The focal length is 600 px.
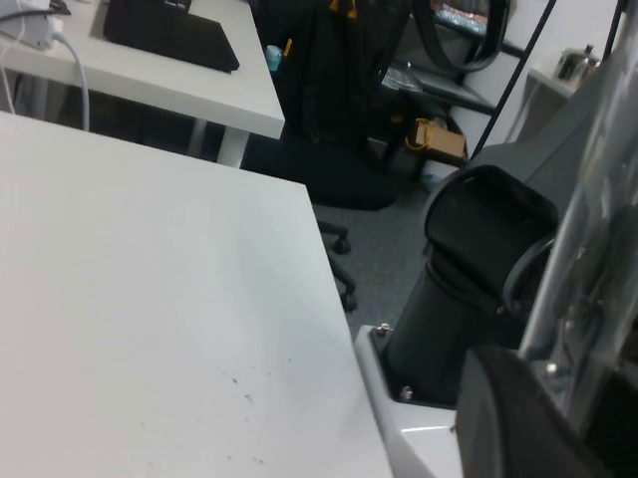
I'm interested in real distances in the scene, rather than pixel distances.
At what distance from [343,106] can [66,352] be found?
1594 millimetres

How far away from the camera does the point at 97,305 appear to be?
43.4 cm

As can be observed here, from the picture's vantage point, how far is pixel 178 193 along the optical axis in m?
0.602

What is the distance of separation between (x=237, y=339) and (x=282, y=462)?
0.359ft

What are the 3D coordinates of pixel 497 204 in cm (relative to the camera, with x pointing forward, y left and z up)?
(34.3, -10.5, 2.4)

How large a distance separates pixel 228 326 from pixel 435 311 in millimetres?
162

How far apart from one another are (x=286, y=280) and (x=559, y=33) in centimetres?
260.4

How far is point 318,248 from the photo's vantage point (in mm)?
611

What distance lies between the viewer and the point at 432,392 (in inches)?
16.56

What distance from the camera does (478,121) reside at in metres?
2.878

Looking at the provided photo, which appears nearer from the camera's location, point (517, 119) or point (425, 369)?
point (425, 369)

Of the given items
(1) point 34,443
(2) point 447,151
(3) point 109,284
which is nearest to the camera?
(1) point 34,443

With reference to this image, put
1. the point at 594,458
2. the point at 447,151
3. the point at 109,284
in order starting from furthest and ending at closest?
the point at 447,151 → the point at 109,284 → the point at 594,458

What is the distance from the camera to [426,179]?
2952 millimetres

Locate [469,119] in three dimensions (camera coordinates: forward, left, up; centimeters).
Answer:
(288.0, -74.2, 60.4)

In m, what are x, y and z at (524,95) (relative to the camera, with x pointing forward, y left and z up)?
(2.808, -0.979, 0.702)

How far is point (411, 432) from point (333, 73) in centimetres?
156.7

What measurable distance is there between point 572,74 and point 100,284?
260.9cm

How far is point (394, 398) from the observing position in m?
0.424

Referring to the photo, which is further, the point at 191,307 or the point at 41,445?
the point at 191,307

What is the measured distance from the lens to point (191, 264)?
51.6 centimetres

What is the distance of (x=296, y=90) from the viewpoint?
6.028 ft
